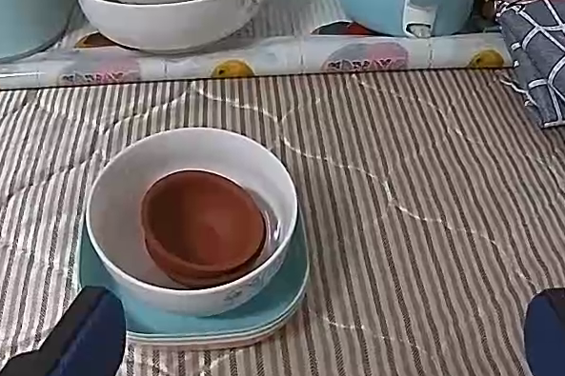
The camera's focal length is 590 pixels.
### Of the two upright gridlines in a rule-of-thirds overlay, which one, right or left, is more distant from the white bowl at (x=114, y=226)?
right

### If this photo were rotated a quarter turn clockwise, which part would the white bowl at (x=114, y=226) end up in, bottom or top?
top

